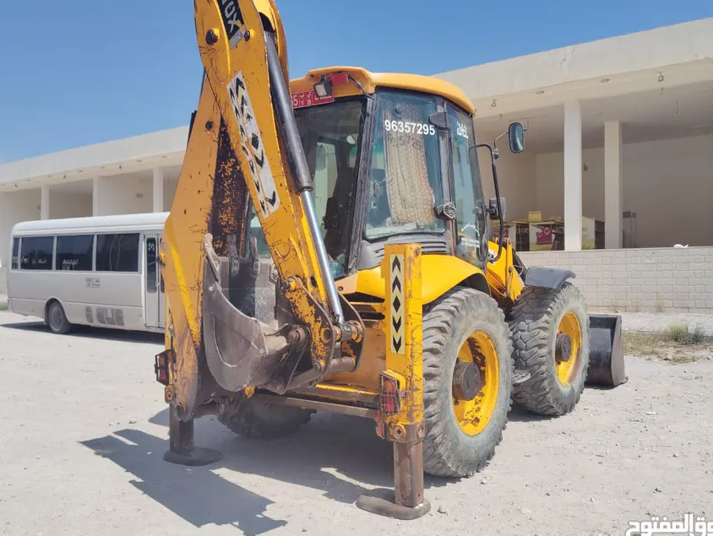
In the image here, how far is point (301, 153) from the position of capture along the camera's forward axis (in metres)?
3.61

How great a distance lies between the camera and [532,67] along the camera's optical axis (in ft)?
51.2

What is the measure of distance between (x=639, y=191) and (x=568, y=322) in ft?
59.6

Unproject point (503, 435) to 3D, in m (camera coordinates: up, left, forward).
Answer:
(-1.39, -1.22, 5.35)

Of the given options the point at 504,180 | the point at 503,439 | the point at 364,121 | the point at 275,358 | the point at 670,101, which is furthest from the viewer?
the point at 504,180

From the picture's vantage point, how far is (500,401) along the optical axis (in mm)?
4539

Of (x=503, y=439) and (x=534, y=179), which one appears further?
(x=534, y=179)

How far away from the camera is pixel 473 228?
532 centimetres

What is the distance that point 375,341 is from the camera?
4.04 metres

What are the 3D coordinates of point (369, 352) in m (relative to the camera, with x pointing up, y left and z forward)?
(-0.54, -0.08, 4.09)

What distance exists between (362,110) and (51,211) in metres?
31.8

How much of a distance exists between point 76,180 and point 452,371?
91.7 feet

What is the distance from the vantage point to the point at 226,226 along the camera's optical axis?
3.94m

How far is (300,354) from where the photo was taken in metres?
3.52

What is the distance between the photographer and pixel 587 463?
4.61 metres

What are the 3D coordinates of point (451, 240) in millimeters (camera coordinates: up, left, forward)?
(211, -720, 4875)

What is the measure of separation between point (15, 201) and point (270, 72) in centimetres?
3284

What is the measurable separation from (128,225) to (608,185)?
12557 mm

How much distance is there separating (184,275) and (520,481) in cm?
256

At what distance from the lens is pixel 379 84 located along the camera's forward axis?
4.40 metres

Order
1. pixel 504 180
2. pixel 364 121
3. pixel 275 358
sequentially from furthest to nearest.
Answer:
pixel 504 180 → pixel 364 121 → pixel 275 358

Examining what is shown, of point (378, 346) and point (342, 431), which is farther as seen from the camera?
point (342, 431)

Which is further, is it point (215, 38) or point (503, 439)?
point (503, 439)
